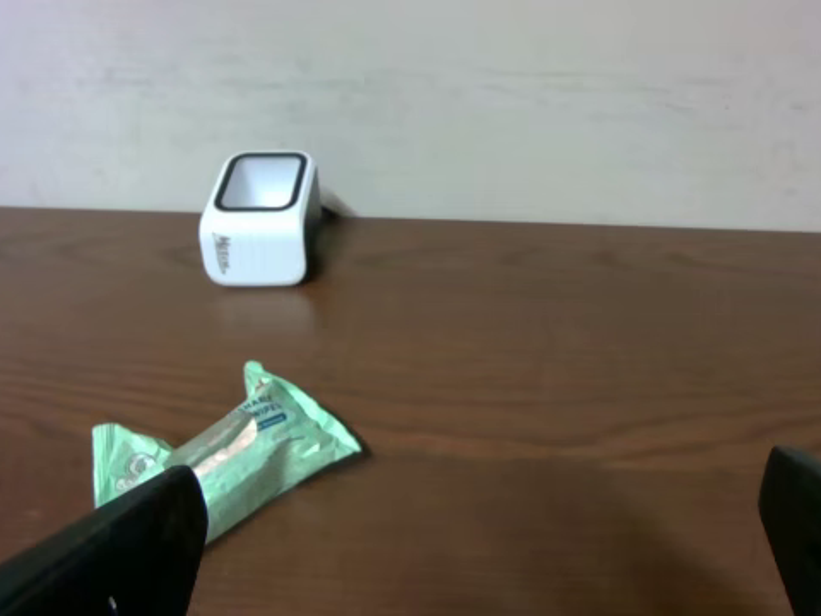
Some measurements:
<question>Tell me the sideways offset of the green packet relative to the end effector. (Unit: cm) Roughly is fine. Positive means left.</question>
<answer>+10</answer>
